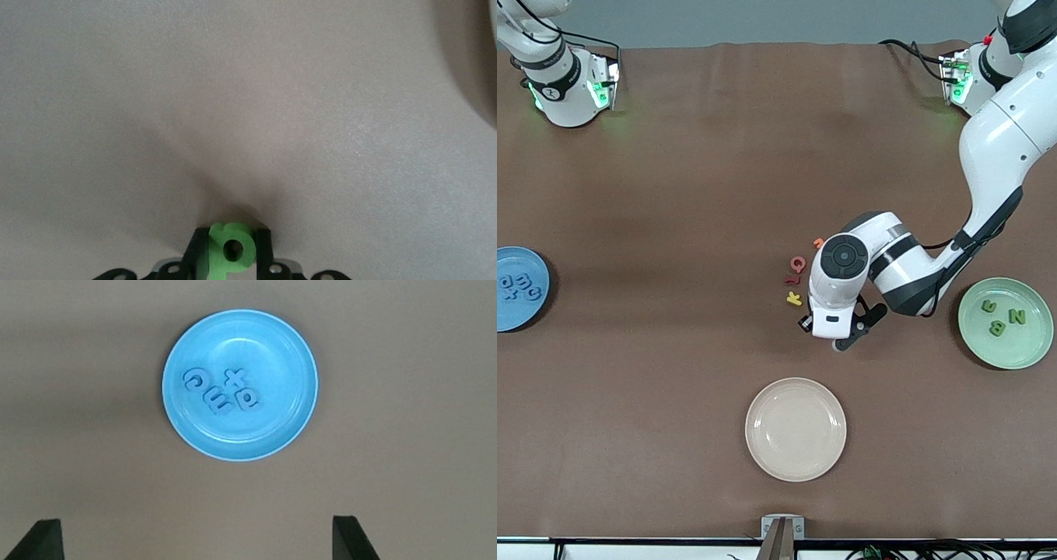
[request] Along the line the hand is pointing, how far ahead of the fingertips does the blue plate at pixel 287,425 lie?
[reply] 42.6 cm
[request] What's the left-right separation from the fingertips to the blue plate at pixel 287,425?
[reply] right by 9.4 cm
